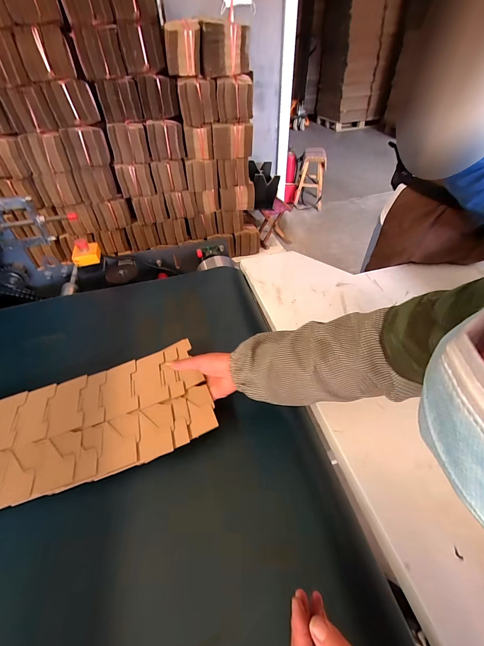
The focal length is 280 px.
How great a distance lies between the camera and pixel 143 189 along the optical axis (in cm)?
196.4

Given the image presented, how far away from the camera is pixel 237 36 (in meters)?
1.624

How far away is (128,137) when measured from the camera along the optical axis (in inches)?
67.45

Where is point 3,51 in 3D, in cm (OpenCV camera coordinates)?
(-112.0, -127.6, 132.2)

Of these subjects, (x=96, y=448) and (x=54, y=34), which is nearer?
(x=96, y=448)

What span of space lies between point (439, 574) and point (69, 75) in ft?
7.493

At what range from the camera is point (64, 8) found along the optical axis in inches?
51.38

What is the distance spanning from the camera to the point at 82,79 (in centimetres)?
151.0

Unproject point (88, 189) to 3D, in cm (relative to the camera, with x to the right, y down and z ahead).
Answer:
(-100.0, -86.6, 182.9)

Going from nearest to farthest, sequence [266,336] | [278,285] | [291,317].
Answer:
1. [266,336]
2. [291,317]
3. [278,285]

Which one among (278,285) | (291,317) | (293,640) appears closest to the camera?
(293,640)

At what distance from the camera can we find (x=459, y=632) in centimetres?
34.4

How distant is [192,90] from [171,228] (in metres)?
0.891

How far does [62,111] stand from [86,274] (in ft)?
4.170

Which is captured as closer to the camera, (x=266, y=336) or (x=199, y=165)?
(x=266, y=336)

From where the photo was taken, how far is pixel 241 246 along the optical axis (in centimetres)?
246.4

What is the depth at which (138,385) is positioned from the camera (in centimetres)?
54.3

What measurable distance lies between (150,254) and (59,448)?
29.11 inches

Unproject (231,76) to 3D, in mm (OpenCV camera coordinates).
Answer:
(-69, -1544, 1764)

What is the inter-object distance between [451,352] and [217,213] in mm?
2451

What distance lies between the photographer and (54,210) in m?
1.841

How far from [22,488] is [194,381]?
0.310 m

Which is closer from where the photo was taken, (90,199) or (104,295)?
(104,295)
